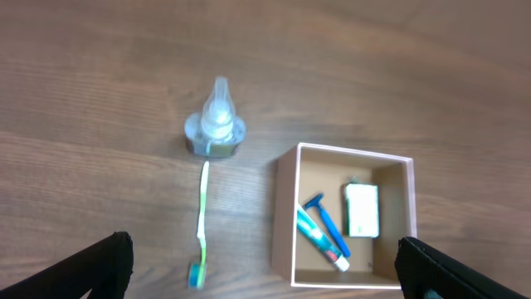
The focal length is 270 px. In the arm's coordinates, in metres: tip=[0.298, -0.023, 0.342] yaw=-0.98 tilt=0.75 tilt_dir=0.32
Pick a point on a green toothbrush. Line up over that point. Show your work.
Green toothbrush: pixel (197, 267)
Spot straight below the gripper: (209, 227)
Error right in the image: about -0.015 m
Error up in the image: about -0.056 m
Image right, in the arm's axes = (cos(yaw), sin(yaw)) = (cos(-0.98), sin(-0.98)) = (0.557, -0.830)
Image up, in the arm's axes = (-sin(yaw), cos(yaw)) = (0.830, 0.557)
Move = error right * image right + error up * image up = -0.015 * (0.557, -0.830) + (-0.056) * (0.830, 0.557) = (-0.055, -0.019) m
Target = tip + move = (0.298, -0.023) + (-0.055, -0.019) = (0.243, -0.042) m
Length of the move = sqrt((-0.055)^2 + (-0.019)^2) = 0.058 m
Lined up before moving (within 0.02 m)? 0.058 >= 0.02, so no
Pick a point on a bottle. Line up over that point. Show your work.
Bottle: pixel (214, 128)
Spot straight below the gripper: (209, 227)
Error right in the image: about -0.010 m
Error up in the image: about 0.118 m
Image right, in the arm's axes = (cos(yaw), sin(yaw)) = (cos(-0.98), sin(-0.98)) = (0.557, -0.830)
Image up, in the arm's axes = (-sin(yaw), cos(yaw)) = (0.830, 0.557)
Move = error right * image right + error up * image up = -0.010 * (0.557, -0.830) + 0.118 * (0.830, 0.557) = (0.092, 0.074) m
Target = tip + move = (0.298, -0.023) + (0.092, 0.074) = (0.390, 0.051) m
Length of the move = sqrt(0.092^2 + 0.074^2) = 0.118 m
Lined up before moving (within 0.02 m)? 0.118 >= 0.02, so no
